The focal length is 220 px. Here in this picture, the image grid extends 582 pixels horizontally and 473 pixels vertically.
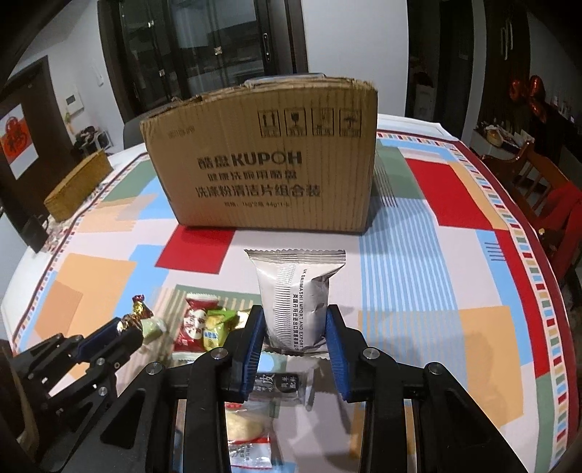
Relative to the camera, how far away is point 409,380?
0.198ft

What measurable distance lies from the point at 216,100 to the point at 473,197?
0.37 metres

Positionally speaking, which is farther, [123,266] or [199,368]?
[123,266]

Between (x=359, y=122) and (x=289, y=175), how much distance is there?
0.253 feet

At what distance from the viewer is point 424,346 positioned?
15.3 centimetres

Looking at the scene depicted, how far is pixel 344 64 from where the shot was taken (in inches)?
36.18

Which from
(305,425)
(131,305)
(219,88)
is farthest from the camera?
(219,88)

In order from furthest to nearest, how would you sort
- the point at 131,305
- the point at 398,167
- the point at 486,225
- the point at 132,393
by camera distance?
the point at 398,167 > the point at 486,225 > the point at 131,305 > the point at 132,393

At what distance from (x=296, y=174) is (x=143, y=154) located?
2.199ft

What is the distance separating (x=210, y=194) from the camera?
0.728 feet

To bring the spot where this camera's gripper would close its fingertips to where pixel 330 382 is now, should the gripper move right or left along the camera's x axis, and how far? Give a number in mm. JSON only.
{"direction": "right", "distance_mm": 27}

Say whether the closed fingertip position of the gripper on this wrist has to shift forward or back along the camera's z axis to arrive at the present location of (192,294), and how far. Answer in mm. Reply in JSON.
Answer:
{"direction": "forward", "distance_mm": 64}

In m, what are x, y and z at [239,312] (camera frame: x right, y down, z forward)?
(-0.047, 0.052, 0.182)

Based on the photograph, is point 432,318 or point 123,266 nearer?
point 432,318

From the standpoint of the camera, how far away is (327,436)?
12.0cm

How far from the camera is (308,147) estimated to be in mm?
168

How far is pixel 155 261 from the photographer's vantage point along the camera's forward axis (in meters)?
0.24

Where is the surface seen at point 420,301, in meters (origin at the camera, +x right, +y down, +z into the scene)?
(0.116, 0.047, 0.180)

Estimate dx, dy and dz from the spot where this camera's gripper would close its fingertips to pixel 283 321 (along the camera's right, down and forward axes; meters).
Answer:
(-0.006, -0.004, -0.027)

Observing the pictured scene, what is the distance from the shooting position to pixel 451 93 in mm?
1804

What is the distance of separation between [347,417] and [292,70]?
1548 millimetres

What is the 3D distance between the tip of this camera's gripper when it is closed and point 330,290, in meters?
0.08

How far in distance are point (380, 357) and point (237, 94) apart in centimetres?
19.0

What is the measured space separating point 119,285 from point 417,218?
1.277 ft

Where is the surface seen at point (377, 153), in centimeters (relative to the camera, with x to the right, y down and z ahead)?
(15.4, -18.0, 36.8)

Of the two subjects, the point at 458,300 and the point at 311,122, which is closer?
the point at 311,122

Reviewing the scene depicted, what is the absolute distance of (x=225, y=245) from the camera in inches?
9.81
